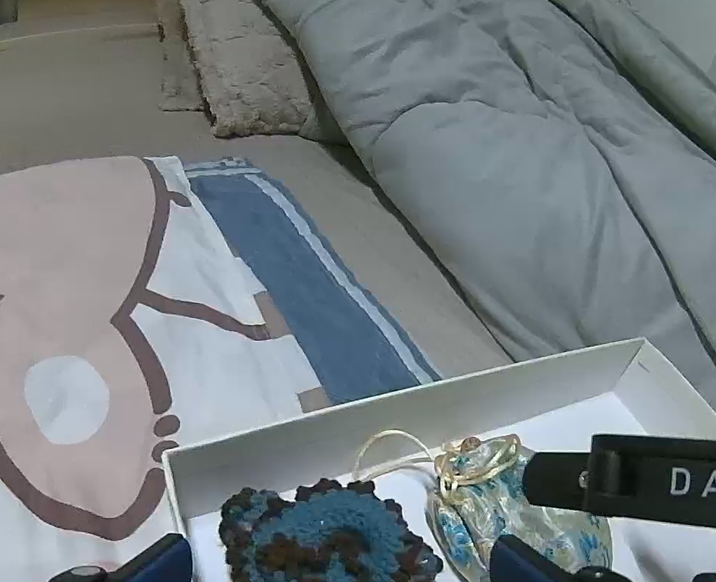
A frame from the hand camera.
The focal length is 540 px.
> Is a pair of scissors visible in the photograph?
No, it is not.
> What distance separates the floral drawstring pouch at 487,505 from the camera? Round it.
The floral drawstring pouch at 487,505 lies at roughly 21 cm from the camera.
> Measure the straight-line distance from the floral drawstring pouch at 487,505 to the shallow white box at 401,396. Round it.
Taking depth into account, the floral drawstring pouch at 487,505 and the shallow white box at 401,396 are 6 cm apart.
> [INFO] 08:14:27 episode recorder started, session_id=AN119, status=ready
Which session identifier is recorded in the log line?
The recorded session identifier is AN119.
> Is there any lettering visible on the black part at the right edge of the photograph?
Yes, there is.
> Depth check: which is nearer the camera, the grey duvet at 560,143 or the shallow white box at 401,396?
Of the two, the grey duvet at 560,143 and the shallow white box at 401,396, the one nearest the camera is the shallow white box.
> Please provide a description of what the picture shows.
A shallow white box holding a blue and brown textured yarn item and a floral drawstring pouch rests before a bed-like surface with a cartoon-printed cloth, a grey duvet and a fuzzy beige item, with black gripper parts at the lower edge.
